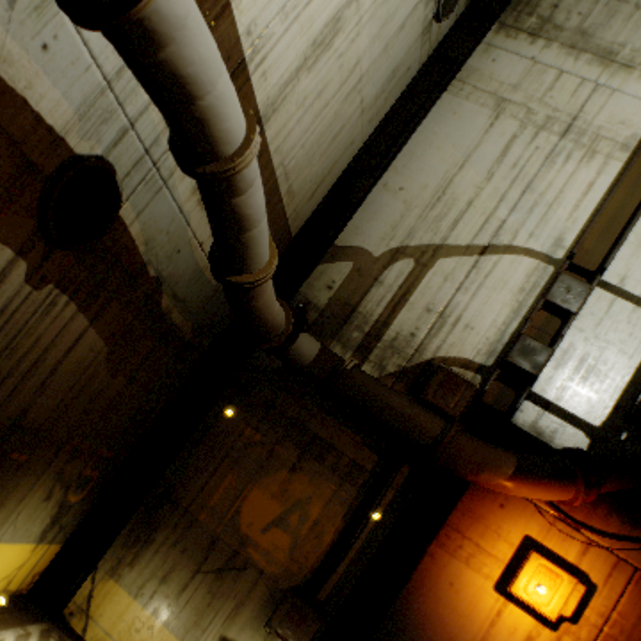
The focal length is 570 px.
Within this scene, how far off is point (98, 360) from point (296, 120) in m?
3.68

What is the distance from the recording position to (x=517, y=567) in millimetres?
6946

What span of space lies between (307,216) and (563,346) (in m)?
3.98

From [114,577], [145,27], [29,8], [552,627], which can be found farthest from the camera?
[114,577]

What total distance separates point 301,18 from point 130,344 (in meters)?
3.87

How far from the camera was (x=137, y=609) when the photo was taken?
703 cm

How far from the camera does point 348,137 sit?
860cm

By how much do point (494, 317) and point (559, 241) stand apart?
1476 millimetres

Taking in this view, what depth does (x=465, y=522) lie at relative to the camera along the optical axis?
7.18 metres

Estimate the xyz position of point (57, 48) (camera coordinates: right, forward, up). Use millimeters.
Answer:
(-1775, 3786, 1804)

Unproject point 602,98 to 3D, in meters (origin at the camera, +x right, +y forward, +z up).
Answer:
(4.13, 9.36, 3.25)

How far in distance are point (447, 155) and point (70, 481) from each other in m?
7.20

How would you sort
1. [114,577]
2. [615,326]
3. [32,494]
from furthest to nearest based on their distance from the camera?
[615,326] > [114,577] > [32,494]

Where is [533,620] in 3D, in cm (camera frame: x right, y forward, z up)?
(244, 671, -352)

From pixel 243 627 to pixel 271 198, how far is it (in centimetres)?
549

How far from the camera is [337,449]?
7647 millimetres

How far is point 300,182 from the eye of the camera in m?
7.96

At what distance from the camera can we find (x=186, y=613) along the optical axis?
6.98 meters

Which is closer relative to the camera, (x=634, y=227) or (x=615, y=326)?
(x=615, y=326)

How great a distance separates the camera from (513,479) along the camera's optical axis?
21.9 ft

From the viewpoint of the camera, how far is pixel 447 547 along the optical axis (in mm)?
7078

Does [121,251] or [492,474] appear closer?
[121,251]
